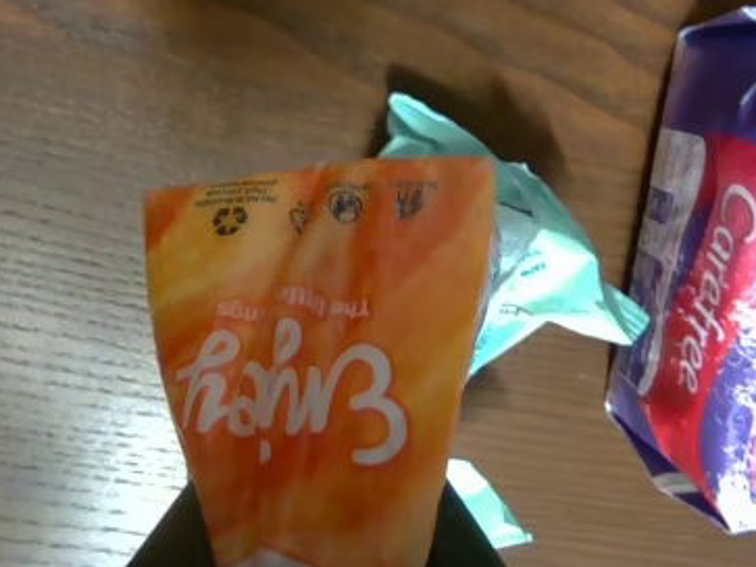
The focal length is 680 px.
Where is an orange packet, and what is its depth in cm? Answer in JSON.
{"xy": [319, 263], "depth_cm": 7.9}
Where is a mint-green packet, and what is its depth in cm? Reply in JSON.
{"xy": [550, 290], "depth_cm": 15.6}
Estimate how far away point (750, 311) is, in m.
0.159
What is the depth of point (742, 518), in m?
0.174
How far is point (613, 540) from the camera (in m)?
0.244
